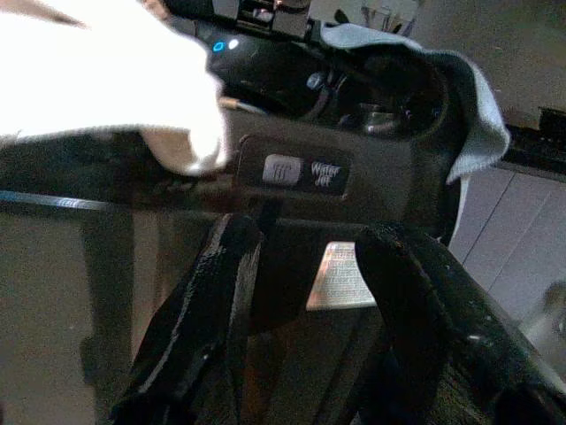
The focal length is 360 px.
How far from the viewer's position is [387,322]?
3.33 inches

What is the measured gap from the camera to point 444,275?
68mm

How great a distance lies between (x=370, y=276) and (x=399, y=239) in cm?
1.7

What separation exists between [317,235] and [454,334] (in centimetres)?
18.1

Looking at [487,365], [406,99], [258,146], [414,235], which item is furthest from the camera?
[406,99]

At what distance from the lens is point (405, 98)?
0.936 feet

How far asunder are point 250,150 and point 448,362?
5.92 inches

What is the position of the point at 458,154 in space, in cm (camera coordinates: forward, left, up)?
(25.0, -12.4, 3.7)

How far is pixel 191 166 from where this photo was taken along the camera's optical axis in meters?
0.172

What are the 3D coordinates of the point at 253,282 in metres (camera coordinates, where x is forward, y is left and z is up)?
(0.088, 0.007, -0.018)

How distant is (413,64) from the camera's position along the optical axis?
0.298m

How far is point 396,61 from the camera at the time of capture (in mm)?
321

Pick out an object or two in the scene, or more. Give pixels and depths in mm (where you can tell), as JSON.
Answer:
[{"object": "pale blue cloth", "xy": [478, 106], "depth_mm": 247}, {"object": "white cloth", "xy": [107, 80]}]

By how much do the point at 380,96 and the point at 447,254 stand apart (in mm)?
269

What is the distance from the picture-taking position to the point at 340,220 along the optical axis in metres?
0.241

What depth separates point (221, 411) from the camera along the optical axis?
0.062 metres

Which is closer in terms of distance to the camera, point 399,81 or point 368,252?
point 368,252

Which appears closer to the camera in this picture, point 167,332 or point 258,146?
point 167,332
